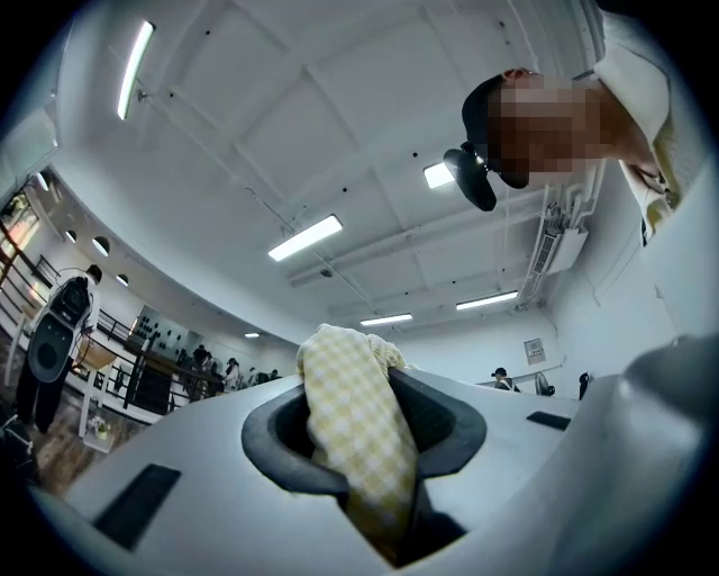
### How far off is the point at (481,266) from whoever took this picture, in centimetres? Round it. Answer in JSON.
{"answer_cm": 353}

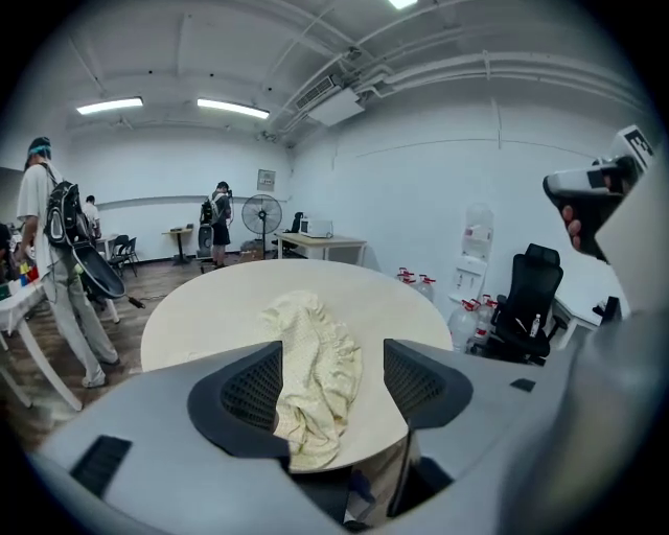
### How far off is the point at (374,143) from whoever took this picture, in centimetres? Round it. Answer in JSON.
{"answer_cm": 242}

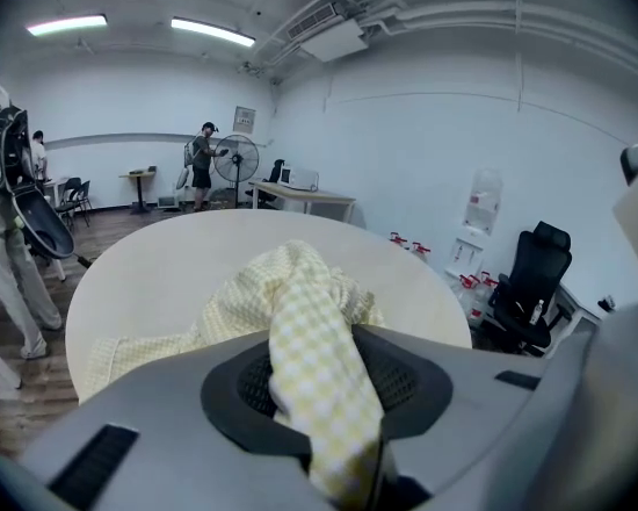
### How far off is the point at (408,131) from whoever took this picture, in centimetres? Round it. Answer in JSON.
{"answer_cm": 182}

